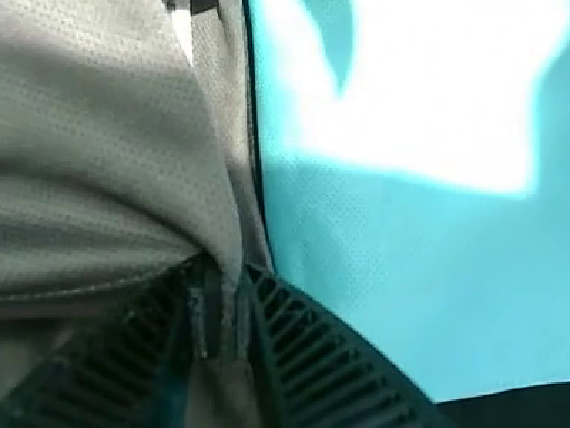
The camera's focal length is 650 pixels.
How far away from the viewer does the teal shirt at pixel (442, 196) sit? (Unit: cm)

19.1 cm or so.

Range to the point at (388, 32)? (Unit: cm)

About 18.4 cm.

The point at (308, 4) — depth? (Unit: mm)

Maybe 181 mm.

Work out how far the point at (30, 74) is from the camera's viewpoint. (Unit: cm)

It's roughly 13.0 cm from the lens.

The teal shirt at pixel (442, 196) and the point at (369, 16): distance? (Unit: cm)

5.6 cm

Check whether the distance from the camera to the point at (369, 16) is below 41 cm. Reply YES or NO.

YES

